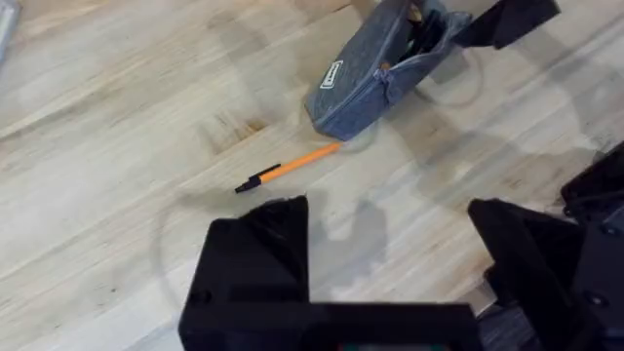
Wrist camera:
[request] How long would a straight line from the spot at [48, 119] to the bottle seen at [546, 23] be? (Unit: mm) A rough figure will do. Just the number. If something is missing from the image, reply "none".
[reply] none
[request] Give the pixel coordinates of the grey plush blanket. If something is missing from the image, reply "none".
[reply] none
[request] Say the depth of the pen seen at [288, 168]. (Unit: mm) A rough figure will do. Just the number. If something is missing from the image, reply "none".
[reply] 447
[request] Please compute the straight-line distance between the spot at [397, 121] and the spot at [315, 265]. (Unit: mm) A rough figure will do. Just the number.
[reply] 221
